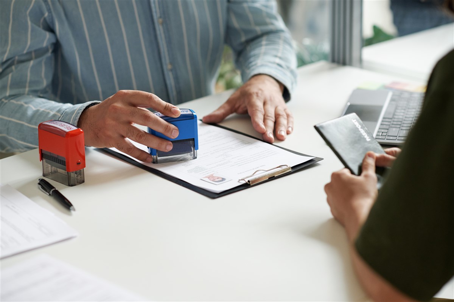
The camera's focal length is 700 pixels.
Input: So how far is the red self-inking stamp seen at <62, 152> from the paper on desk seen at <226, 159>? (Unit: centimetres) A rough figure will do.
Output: 26
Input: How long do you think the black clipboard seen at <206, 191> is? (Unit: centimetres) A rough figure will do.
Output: 35
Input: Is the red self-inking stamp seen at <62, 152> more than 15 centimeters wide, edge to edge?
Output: No.
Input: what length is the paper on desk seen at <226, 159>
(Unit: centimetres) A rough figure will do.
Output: 33
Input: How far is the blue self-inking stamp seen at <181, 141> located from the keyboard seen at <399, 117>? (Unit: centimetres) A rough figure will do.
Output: 41
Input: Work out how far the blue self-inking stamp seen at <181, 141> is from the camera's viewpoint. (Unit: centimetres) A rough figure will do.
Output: 113
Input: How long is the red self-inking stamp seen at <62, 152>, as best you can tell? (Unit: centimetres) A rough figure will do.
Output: 10
